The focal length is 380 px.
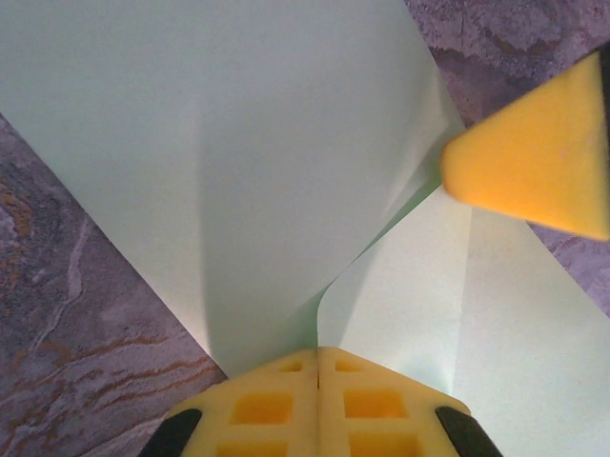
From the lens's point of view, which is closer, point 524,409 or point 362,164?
point 362,164

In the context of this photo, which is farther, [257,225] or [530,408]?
[530,408]

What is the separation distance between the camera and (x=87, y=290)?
0.239 feet

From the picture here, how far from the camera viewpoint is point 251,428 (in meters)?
0.058

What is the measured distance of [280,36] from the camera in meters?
0.089

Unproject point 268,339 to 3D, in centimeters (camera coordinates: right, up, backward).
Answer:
(-1.0, -2.6, -8.9)

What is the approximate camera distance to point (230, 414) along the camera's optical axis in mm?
64

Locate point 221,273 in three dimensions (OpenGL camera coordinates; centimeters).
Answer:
(-2.0, -1.0, -8.4)

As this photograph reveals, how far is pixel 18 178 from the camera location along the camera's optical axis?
0.222 ft

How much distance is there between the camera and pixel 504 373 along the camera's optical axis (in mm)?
126

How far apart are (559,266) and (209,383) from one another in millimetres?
130

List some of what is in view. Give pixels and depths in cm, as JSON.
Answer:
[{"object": "sheet", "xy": [238, 171], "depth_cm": 8.6}]

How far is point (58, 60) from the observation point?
0.230 ft

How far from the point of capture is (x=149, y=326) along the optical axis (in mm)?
78

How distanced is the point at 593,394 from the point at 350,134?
148 mm

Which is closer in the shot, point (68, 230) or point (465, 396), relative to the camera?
point (68, 230)

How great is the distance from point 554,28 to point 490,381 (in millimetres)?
128

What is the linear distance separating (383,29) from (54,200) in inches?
3.56
